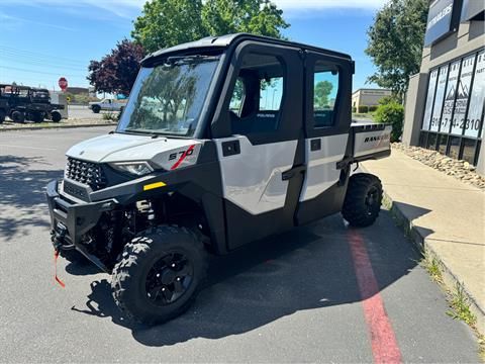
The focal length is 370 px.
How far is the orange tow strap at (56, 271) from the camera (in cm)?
362.3
